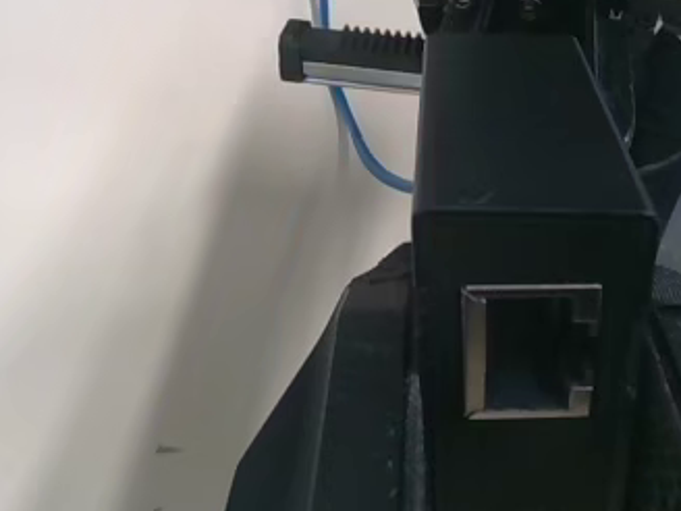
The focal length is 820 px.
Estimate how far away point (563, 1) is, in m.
0.159
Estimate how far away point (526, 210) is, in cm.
6.9
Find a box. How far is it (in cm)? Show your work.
Pixel: (524, 331)
Opposite edges: (418, 345), (632, 345)
Size in pixels = 632 - 418 = 214 px
True size ≈ 1.9 cm
Distance = focal length × true size / size in pixels = 820 × 1.9 / 214 = 7.3 cm
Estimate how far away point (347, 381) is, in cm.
7.0
